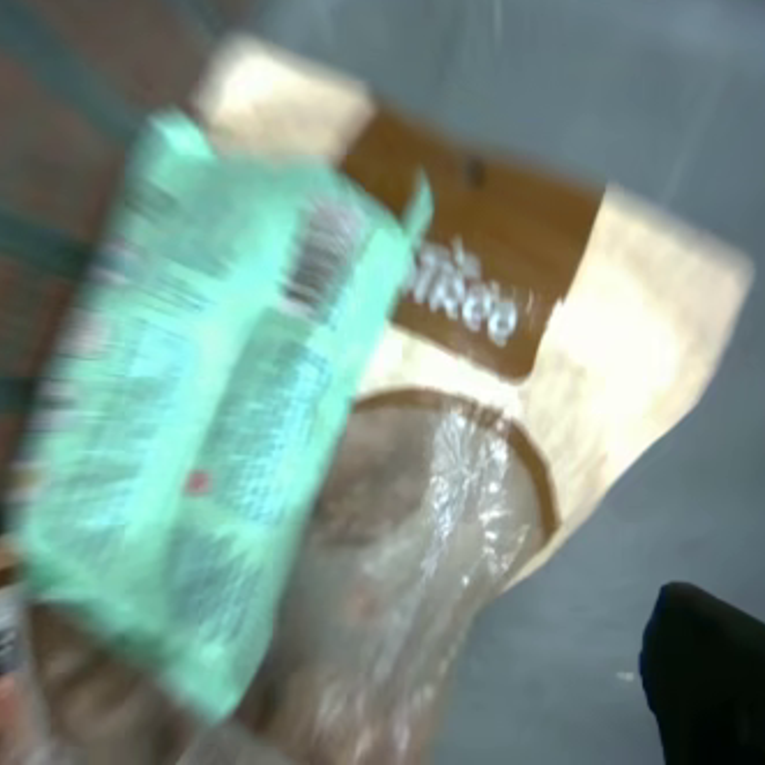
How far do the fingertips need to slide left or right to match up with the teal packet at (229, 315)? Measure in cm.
Left: 1.0 centimeters.

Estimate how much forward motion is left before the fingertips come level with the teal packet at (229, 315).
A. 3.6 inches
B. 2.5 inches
A.

